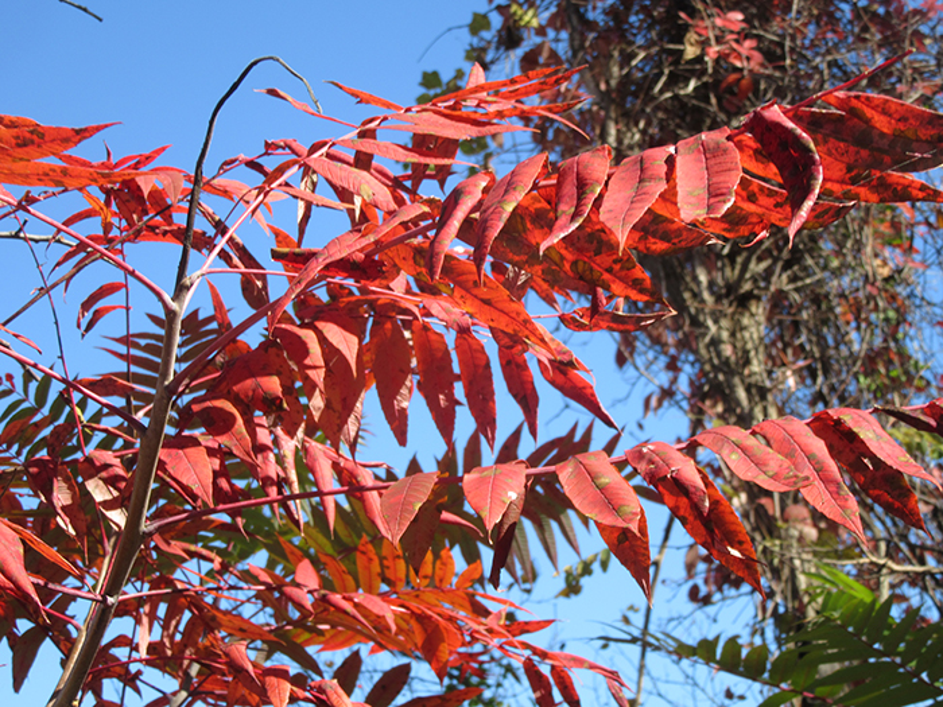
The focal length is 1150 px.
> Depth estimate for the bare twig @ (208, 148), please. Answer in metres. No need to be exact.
Approx. 0.55 m
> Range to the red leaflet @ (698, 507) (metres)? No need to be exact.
Approx. 0.47 m
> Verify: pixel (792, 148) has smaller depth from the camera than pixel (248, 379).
Yes
